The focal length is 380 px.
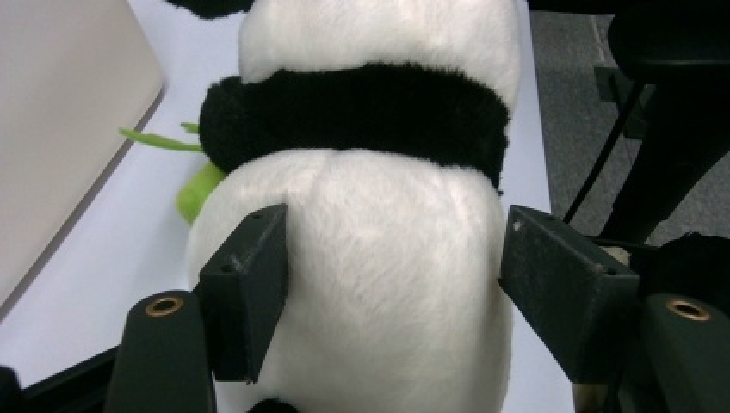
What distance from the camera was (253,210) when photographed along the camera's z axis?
100mm

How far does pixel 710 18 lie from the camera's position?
11.32 inches

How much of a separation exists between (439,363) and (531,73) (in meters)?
0.282

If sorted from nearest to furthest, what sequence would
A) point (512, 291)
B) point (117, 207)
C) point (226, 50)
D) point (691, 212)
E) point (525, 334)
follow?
point (512, 291), point (525, 334), point (117, 207), point (226, 50), point (691, 212)

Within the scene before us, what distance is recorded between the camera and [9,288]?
207 mm

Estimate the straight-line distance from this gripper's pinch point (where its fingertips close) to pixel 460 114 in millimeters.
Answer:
42

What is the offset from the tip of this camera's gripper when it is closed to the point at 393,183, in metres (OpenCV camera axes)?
(-0.001, -0.014, -0.005)

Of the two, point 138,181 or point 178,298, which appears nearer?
point 178,298

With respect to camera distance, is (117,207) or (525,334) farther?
(117,207)

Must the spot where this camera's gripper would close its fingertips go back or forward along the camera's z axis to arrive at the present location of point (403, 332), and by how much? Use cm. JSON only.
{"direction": "back", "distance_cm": 2.1}

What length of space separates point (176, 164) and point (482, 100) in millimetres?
225

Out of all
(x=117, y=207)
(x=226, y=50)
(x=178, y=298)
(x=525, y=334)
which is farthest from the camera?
(x=226, y=50)

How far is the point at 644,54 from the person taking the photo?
0.279m

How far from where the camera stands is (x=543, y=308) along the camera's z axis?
80mm

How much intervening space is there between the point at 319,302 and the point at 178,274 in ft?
0.541

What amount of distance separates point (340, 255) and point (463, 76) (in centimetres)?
7.2

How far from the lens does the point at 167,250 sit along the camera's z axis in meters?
0.230

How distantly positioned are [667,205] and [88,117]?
560 millimetres

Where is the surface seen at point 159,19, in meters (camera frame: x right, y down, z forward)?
(-0.197, -0.179, 0.355)

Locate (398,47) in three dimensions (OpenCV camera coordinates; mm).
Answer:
(10, -49, 116)

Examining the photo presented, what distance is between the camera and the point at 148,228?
23.9 centimetres

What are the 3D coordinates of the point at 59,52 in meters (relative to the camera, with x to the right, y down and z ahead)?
(-0.170, -0.086, 0.206)

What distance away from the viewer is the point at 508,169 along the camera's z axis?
0.832ft

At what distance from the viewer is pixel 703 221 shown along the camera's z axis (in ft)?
3.283

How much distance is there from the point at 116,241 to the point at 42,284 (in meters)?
0.044

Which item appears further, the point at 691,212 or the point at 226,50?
the point at 691,212

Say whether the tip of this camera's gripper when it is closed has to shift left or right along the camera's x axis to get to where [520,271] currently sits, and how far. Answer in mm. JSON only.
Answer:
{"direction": "right", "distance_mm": 28}
